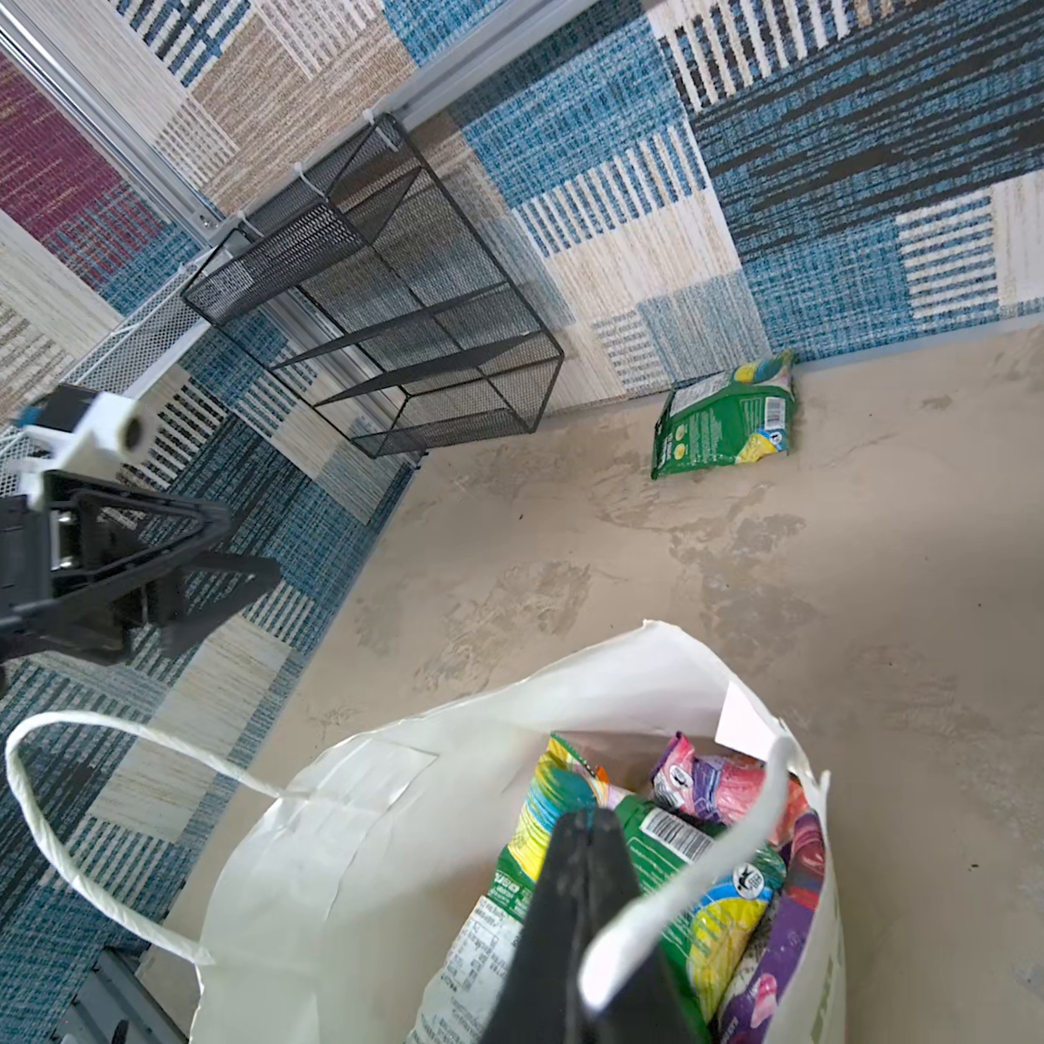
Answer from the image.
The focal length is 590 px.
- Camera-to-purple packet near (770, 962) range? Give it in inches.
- around 8 inches
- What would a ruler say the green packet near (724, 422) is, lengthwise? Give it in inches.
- around 6 inches
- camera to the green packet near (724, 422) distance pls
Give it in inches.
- around 23 inches
